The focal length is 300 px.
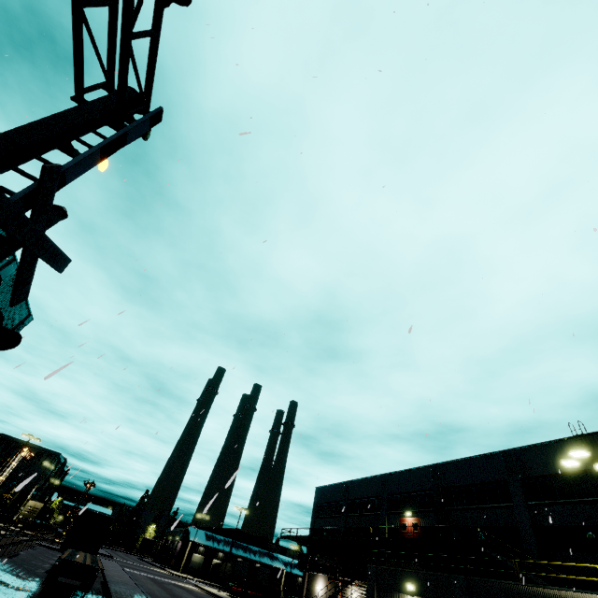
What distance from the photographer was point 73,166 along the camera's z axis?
12.3ft

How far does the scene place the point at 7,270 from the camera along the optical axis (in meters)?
21.4

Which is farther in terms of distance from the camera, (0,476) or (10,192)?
(0,476)

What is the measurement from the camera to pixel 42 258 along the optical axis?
3.89m

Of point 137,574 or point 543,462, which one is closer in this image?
point 543,462

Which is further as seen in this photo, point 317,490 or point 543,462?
point 317,490

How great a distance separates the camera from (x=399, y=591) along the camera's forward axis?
20844 mm

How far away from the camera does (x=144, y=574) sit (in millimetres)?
40531

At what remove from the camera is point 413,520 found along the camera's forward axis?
31281mm

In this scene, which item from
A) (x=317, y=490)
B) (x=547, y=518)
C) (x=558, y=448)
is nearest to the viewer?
(x=547, y=518)

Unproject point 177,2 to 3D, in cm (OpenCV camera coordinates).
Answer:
(-191, -467, 471)

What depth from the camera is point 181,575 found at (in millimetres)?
57844

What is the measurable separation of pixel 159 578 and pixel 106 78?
5599 cm

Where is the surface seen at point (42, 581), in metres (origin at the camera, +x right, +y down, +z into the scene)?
(-15.68, 17.28, 18.28)

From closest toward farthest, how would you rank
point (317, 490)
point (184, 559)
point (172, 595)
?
point (172, 595) → point (317, 490) → point (184, 559)

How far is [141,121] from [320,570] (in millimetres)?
49843

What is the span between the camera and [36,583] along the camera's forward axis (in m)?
17.2

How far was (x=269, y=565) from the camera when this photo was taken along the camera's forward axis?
74.6 meters

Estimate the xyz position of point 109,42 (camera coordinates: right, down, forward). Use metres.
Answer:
(-3.62, -4.90, 5.71)

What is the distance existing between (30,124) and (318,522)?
54293mm

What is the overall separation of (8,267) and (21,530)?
58302mm

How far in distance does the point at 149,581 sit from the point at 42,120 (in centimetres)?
4590

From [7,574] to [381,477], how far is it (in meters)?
34.7
